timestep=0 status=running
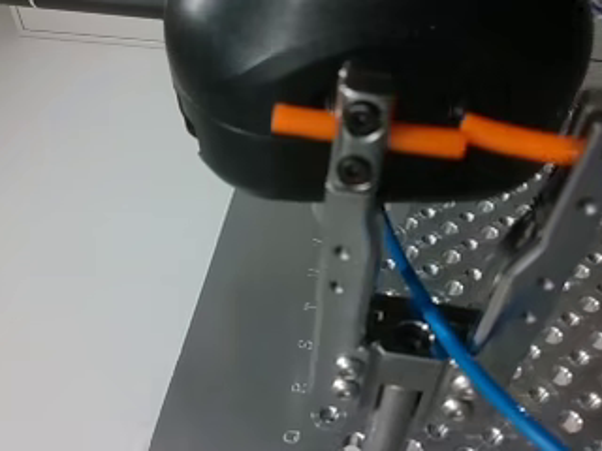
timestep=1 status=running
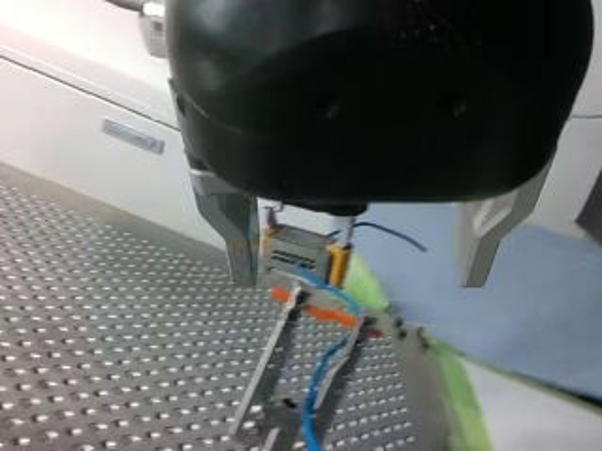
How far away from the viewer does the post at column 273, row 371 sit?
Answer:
~196 mm.
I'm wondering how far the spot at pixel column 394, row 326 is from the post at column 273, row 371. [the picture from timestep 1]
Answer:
~484 mm.
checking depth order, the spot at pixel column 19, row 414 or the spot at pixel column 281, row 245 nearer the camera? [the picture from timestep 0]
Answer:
The spot at pixel column 19, row 414.
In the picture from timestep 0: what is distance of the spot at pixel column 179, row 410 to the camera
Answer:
~213 mm.
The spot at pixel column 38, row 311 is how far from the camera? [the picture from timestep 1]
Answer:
~417 mm.
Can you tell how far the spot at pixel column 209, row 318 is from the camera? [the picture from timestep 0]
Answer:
~243 mm.
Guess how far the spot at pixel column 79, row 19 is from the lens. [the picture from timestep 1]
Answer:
~1130 mm.
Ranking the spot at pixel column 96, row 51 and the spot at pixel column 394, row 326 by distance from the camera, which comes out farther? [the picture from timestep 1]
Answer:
The spot at pixel column 96, row 51.
